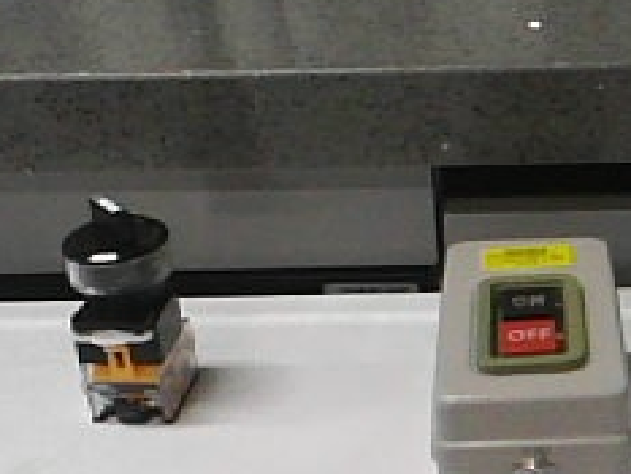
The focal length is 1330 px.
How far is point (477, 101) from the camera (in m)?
0.490
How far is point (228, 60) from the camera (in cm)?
50.3
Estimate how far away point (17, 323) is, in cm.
52.7
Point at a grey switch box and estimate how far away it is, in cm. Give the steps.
Pixel: (534, 402)
Opposite edges: (435, 387), (630, 381)
Span in the image = √((630 - 435)² + (387 - 381)²) = 195 px
True span ≈ 5.6 cm
Distance = focal length × true span / span in the image = 1330 × 5.6 / 195 = 38.2 cm
